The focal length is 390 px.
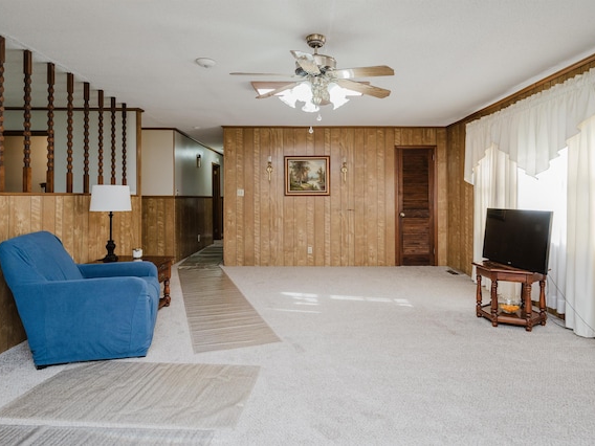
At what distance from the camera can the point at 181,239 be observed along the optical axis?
768 centimetres

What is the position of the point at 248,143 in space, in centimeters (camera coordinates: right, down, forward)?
(-85, -139, 693)

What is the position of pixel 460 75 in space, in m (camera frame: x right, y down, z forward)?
(1.68, -1.52, 4.04)

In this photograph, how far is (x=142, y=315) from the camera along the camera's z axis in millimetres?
2869

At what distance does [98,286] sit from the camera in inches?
110

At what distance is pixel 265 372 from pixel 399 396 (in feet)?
2.91

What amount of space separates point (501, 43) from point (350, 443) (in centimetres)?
316

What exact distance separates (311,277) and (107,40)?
12.9ft

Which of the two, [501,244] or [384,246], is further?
[384,246]

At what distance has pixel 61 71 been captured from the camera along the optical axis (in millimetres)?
4086

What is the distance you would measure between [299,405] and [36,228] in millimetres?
2809

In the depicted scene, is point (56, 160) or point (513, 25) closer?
point (513, 25)

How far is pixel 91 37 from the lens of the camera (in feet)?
10.4

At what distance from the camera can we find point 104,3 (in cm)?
263

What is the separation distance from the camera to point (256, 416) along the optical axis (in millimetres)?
2118

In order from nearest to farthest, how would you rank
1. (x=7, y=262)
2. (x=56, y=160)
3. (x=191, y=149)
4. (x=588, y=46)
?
(x=7, y=262) < (x=588, y=46) < (x=56, y=160) < (x=191, y=149)

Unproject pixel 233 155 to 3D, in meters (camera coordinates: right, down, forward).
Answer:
(-1.12, -1.18, 6.91)

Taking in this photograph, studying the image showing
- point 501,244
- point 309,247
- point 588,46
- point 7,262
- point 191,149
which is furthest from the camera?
point 191,149

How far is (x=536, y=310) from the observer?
4.11m

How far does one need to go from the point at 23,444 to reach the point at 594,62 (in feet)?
15.9

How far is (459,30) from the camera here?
298 cm

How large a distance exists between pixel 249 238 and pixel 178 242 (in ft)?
4.94

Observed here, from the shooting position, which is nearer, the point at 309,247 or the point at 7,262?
the point at 7,262
